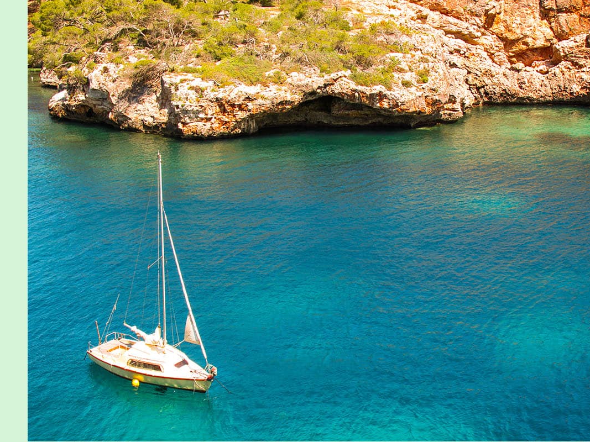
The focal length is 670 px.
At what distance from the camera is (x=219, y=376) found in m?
35.9

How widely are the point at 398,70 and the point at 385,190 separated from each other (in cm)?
2344

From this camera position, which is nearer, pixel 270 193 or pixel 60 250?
pixel 60 250

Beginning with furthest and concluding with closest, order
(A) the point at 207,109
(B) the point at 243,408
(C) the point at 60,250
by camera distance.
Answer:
(A) the point at 207,109, (C) the point at 60,250, (B) the point at 243,408

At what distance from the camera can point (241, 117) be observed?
76.2 meters

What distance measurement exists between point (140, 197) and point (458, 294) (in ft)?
101

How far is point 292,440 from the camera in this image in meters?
31.2

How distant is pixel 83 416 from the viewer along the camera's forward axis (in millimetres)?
33948

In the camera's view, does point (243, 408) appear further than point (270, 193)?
No

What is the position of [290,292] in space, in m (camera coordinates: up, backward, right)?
(-4.62, -43.51, -0.31)

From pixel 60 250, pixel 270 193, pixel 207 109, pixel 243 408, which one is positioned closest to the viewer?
pixel 243 408

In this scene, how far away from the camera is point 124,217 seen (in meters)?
55.8

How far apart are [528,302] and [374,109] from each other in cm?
4214

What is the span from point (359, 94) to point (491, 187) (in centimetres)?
2202

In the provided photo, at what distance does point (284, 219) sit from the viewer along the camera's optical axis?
54.5 meters

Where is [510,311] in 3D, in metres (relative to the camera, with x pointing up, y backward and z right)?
(-5.48, -39.57, 12.99)

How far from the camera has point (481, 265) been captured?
45294 mm

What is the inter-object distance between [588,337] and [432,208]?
20.9 m

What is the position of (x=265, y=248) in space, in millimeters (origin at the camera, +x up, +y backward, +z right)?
(-2047, -49556, -2167)

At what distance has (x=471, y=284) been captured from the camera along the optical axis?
141 feet

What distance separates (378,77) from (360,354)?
150 ft

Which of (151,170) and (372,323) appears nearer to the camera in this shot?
(372,323)

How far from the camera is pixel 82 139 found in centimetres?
8167
